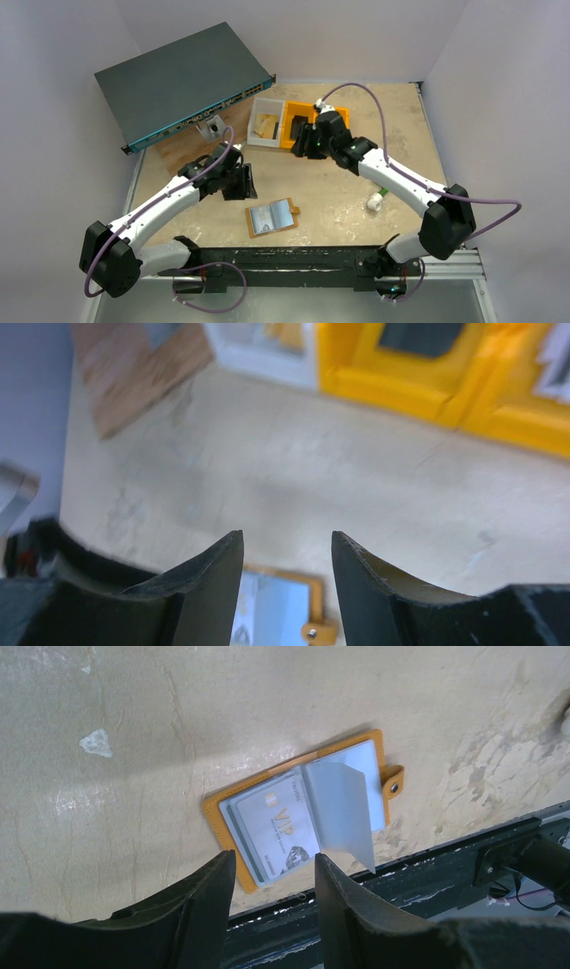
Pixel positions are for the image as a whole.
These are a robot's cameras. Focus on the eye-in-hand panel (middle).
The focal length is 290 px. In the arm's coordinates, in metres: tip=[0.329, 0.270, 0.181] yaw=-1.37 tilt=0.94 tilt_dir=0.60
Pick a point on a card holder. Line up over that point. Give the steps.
Card holder: pixel (316, 592)
Spot straight below the gripper: (364, 517)
Error right in the image ≈ -0.050 m
Error up in the image ≈ -0.081 m
Image right, in the arm's axes = (cos(yaw), sin(yaw)) = (cos(-1.37), sin(-1.37)) = (0.199, -0.980)
Image up, in the arm's axes = (-sin(yaw), cos(yaw)) = (0.980, 0.199)
Move = error right × image right + error up × image up = -0.050 × (0.199, -0.980) + (-0.081) × (0.980, 0.199) = (-0.089, 0.033) m
Goal = tip + move = (0.329, 0.270) + (-0.089, 0.033) = (0.240, 0.303) m
Length of the move = √((-0.089)² + 0.033²) = 0.095 m
Lined up already (within 0.02 m)? 0.095 ≥ 0.02, so no
